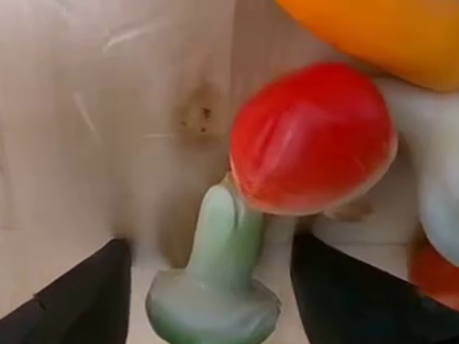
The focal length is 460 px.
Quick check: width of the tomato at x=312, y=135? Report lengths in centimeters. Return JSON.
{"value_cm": 2.5}
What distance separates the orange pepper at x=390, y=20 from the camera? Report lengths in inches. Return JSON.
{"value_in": 2.7}
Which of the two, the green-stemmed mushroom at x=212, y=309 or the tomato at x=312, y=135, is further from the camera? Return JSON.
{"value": "green-stemmed mushroom"}
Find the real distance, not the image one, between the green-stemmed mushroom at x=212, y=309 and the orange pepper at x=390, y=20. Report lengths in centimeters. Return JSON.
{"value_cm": 5.9}
